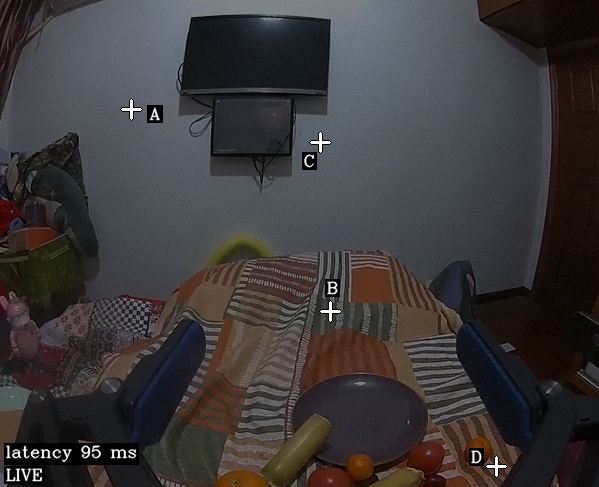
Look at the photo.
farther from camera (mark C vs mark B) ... mark C
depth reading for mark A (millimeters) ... 1298
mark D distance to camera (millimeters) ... 250
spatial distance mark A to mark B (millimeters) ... 1423
